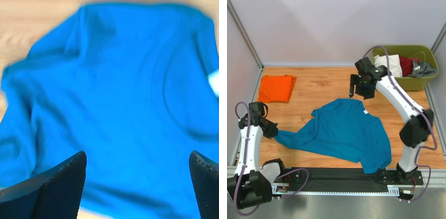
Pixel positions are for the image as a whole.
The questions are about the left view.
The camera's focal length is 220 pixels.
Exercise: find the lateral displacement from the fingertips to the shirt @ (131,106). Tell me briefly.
1.1 cm to the left, roughly.
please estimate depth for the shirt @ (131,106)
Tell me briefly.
Estimated at 32.0 cm.
